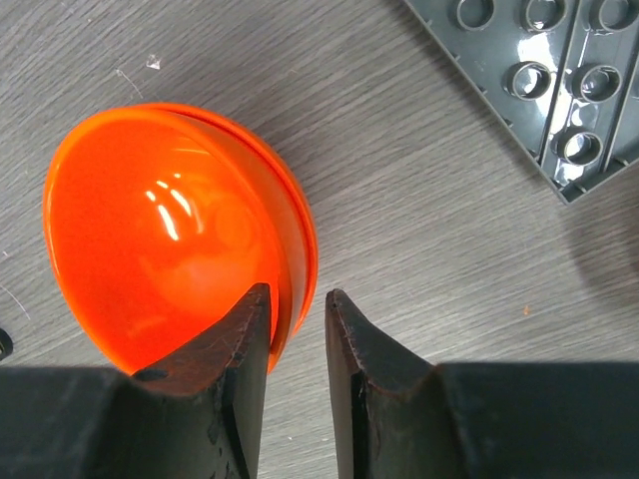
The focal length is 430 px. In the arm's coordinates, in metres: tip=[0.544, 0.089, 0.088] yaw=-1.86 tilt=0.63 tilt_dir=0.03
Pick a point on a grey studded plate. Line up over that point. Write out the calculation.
Grey studded plate: pixel (585, 80)
Where the gripper would land: (296, 297)
Error right in the picture ≈ 0.096 m
Error up in the picture ≈ 0.073 m
Picture right, in the arm's axes = (cos(yaw), sin(yaw)) = (cos(-1.86), sin(-1.86)) = (-0.285, -0.958)
Picture up, in the arm's axes = (-sin(yaw), cos(yaw)) = (0.958, -0.285)
Move = error right × picture right + error up × picture up = 0.096 × (-0.285, -0.958) + 0.073 × (0.958, -0.285) = (0.043, -0.113) m
Target = tip + move = (0.544, 0.089) + (0.043, -0.113) = (0.587, -0.024) m
Length of the move = √(0.043² + (-0.113)²) = 0.121 m
Already lined up (within 0.02 m)? 0.121 ≥ 0.02, so no
